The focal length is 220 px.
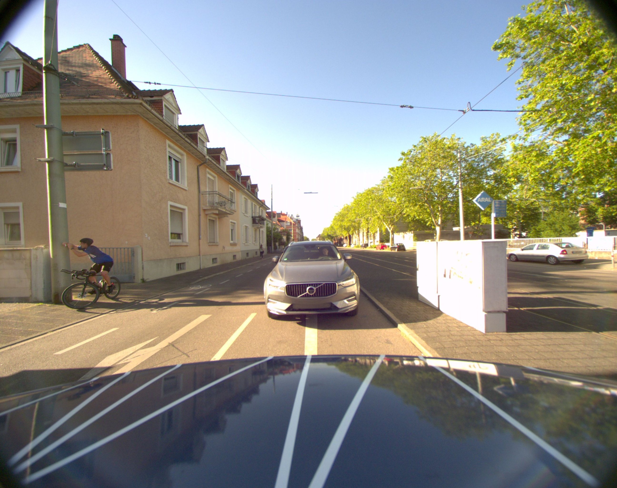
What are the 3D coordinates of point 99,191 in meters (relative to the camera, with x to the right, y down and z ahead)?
(-8.93, -2.32, 9.20)

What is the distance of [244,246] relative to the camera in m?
23.4

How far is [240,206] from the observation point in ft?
73.0

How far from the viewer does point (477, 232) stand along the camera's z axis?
41.7 metres

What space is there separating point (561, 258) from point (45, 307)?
23743 mm

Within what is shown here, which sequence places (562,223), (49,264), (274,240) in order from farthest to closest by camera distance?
(274,240)
(562,223)
(49,264)

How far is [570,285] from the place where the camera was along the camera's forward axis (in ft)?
23.2

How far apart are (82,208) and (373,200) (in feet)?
129

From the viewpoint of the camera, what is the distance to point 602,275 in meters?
9.57

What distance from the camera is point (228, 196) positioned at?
62.6 feet

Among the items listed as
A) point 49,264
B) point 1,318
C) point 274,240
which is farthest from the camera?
point 274,240

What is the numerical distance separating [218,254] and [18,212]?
31.1ft

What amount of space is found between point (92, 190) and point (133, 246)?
295 cm

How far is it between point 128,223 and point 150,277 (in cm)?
245

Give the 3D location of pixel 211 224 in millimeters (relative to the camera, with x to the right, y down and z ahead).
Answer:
(-7337, -1655, 16275)

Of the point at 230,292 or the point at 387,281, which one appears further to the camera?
the point at 387,281

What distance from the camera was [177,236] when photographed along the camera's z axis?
12.5m

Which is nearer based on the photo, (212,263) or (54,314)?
(54,314)

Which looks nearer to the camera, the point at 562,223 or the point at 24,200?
the point at 24,200

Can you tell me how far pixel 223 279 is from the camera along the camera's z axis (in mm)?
11264

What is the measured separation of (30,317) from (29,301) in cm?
99

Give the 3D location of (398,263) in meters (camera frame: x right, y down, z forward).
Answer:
(6.31, 1.20, 15.37)

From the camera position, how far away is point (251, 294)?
7637 millimetres
